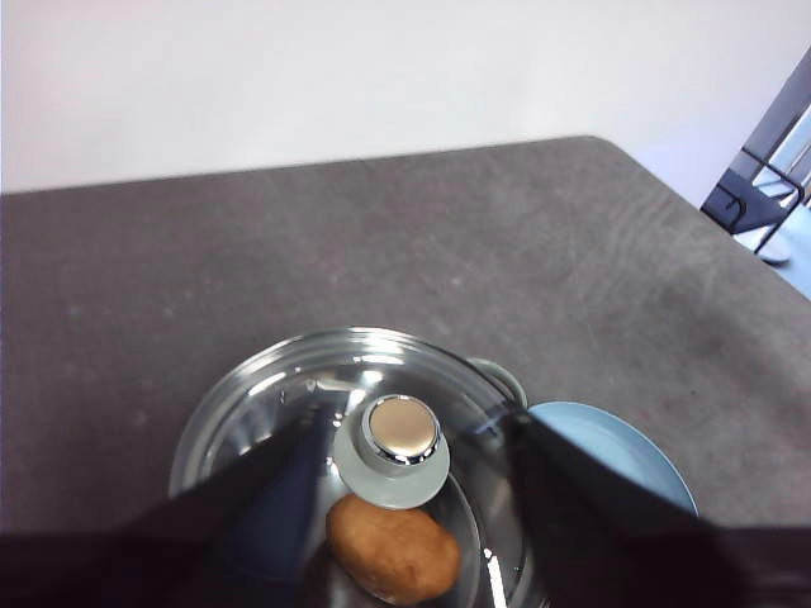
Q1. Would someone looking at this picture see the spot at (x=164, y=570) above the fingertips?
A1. no

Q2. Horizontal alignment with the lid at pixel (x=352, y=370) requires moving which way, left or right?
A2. left

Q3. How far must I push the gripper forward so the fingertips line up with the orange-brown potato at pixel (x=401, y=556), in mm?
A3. ~171 millimetres

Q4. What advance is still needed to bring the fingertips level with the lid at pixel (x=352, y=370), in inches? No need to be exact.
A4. ~11 inches

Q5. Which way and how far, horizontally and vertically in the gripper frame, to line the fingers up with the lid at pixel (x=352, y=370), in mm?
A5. left 47 millimetres, down 126 millimetres

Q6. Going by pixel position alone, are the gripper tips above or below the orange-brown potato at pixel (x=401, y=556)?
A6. above

